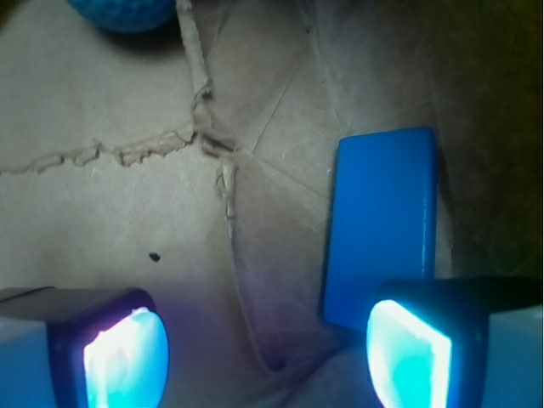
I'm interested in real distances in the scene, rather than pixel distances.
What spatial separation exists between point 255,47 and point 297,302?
105mm

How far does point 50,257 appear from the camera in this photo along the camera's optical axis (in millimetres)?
94

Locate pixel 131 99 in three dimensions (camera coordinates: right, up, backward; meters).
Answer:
(-0.049, 0.042, -0.107)

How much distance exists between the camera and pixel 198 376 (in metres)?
0.10

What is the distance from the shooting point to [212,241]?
103 mm

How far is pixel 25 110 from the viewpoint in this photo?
0.10 meters

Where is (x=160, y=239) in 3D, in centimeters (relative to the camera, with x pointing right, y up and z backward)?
(-3.5, -1.2, -10.1)

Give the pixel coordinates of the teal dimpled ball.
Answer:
[128, 13]

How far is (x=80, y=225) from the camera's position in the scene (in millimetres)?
97

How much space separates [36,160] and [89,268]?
4.4cm

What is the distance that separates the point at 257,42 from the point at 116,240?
98mm

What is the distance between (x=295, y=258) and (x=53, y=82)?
113 mm

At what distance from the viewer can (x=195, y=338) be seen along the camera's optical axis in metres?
0.10

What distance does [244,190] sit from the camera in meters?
0.11

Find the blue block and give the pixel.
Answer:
(382,226)

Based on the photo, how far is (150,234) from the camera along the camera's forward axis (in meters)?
0.10
